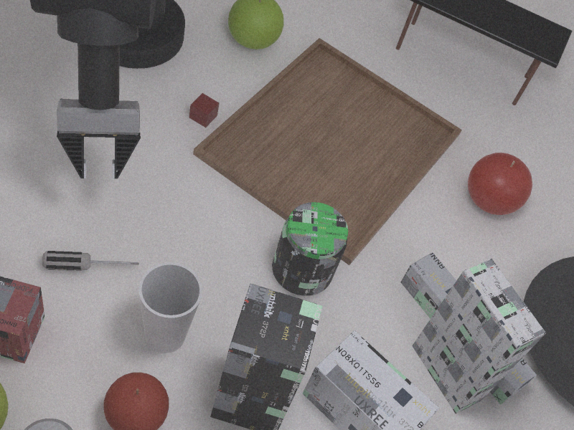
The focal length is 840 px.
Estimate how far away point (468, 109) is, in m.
1.250
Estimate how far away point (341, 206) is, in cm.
110.4
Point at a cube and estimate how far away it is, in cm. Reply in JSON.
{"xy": [204, 110], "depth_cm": 112.3}
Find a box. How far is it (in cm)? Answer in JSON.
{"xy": [476, 335], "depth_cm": 87.8}
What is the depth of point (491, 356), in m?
0.865
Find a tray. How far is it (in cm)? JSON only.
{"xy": [330, 142], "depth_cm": 116.2}
